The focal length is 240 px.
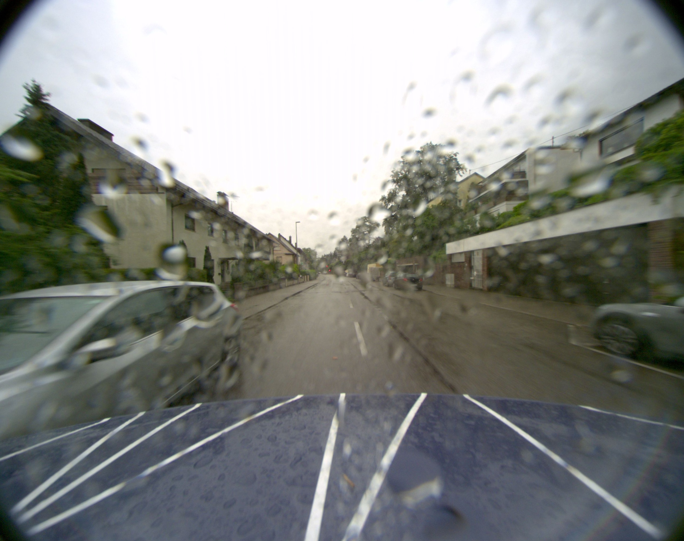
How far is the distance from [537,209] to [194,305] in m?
14.5

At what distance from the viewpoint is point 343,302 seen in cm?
1301

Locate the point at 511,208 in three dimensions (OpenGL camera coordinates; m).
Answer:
(18.61, 7.10, -26.57)

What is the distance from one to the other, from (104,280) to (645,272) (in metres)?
15.4

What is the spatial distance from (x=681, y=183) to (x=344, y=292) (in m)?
15.7

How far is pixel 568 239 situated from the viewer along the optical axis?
9.60 metres

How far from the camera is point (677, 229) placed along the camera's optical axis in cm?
651

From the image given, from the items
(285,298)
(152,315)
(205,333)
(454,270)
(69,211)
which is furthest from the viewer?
(454,270)

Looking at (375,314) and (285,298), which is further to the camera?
(285,298)

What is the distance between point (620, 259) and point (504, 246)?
5.50 metres

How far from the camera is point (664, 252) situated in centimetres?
667

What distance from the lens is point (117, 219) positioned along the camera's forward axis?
13680 millimetres

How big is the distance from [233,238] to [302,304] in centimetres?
1444

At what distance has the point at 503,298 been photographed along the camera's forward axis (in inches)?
496

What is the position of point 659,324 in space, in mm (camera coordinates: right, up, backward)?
(4780, -774, -3635)

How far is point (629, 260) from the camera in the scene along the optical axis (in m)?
7.58

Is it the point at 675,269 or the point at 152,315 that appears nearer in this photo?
the point at 152,315

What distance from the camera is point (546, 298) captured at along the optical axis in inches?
421

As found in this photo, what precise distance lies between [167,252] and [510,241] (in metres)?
19.1

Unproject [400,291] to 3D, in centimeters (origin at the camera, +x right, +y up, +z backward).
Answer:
(437, -143, -1840)

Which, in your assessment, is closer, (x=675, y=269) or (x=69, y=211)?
(x=675, y=269)

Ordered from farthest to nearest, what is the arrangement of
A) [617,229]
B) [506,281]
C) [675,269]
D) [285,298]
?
[285,298] → [506,281] → [617,229] → [675,269]

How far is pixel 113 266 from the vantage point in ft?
19.4
